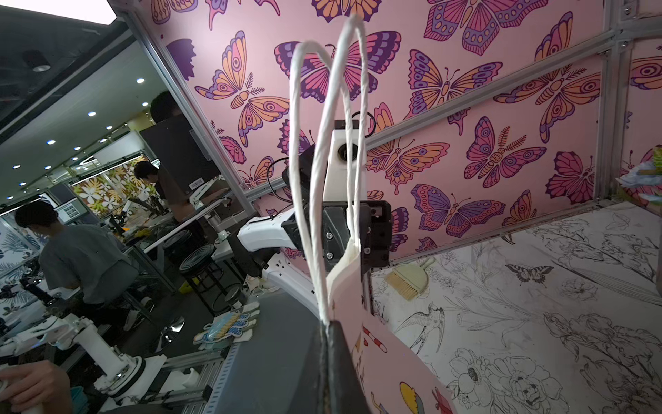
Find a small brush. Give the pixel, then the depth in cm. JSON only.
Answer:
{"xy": [407, 279], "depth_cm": 71.4}

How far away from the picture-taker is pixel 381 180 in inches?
28.84

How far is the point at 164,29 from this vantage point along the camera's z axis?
0.61 m

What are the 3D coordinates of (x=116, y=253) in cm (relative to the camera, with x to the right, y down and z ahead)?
(-192.6, 43.2, 214.5)

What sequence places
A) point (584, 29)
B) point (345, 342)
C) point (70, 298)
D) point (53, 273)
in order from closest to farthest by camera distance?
point (345, 342)
point (584, 29)
point (53, 273)
point (70, 298)

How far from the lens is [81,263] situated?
189.0 cm

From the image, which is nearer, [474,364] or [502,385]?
[502,385]

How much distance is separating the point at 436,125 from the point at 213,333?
97.0cm

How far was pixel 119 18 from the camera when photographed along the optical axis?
1.715 ft

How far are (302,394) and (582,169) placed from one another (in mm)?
963

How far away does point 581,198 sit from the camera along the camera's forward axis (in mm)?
699

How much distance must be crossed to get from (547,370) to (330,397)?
0.59 m

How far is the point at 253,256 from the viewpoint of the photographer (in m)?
0.54

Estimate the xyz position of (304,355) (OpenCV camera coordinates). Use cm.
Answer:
(-5.8, 40.0, 65.5)

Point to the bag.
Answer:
[387,358]

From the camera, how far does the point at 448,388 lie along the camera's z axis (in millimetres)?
465

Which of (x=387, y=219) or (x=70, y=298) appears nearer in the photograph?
(x=387, y=219)

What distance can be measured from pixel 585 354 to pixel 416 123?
1.793 feet

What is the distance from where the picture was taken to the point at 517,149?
0.66m
